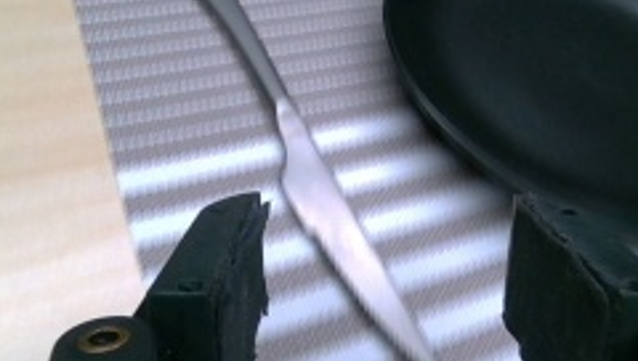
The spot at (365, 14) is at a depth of 0.298 metres.
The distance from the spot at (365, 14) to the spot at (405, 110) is 0.067 metres.
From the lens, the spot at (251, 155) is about 0.232 metres away.
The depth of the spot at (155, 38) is 0.265 metres.
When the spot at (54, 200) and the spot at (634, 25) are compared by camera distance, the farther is the spot at (634, 25).
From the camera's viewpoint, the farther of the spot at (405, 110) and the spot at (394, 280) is the spot at (405, 110).
